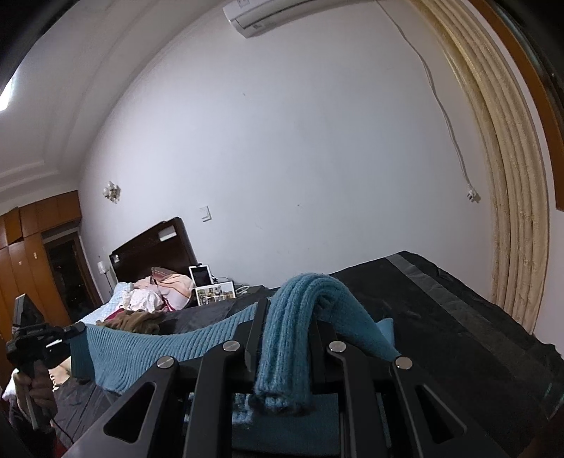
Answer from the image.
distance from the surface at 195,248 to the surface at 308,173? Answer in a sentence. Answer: The 3D distance between the surface at 195,248 and the surface at 308,173 comes to 95.8 cm.
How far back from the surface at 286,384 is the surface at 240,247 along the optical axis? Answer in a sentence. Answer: Along the depth axis, the surface at 240,247 lies beyond the surface at 286,384 by 126.0 cm.
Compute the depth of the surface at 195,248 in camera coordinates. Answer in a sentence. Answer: The range from the camera to the surface at 195,248 is 147.6 cm.
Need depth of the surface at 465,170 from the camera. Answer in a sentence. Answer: Relative to the camera, the surface at 465,170 sits at a depth of 75.7 cm.
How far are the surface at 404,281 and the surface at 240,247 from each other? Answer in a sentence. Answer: The surface at 404,281 and the surface at 240,247 are 102.4 cm apart.
